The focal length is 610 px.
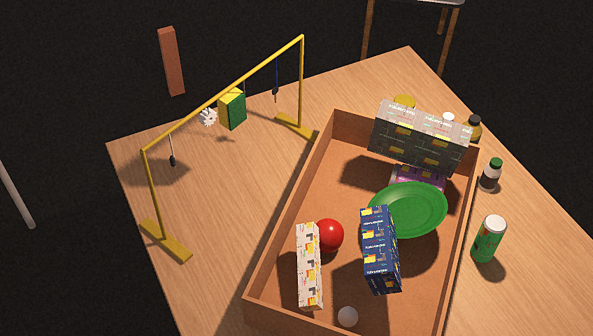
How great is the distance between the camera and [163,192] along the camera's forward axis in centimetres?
155.4

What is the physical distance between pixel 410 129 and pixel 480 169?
13.31 inches

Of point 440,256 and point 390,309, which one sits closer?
point 390,309

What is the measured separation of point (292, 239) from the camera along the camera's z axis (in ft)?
4.817

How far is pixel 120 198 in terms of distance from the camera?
250.9 centimetres

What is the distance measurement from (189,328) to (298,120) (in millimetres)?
640

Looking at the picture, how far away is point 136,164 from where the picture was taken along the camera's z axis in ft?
5.292

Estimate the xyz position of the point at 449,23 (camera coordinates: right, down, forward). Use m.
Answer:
(0.697, -0.655, 2.747)

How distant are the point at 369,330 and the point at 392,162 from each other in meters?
0.490

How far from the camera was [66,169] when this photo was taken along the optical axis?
260.4 centimetres

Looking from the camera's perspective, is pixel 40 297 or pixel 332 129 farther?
pixel 40 297

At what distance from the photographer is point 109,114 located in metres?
2.817

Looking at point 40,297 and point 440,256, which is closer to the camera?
point 440,256

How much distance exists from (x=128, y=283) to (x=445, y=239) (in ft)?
4.227

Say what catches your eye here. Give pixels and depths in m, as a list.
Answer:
- gear [208,117]: 1.326 m
- bottle [490,175]: 1.523 m
- sponge [232,108]: 1.379 m
- box [380,250]: 1.245 m

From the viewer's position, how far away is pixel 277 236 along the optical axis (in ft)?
4.467

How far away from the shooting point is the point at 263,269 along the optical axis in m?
1.324

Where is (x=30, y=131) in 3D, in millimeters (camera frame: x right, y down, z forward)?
(-1203, -163, 2737)
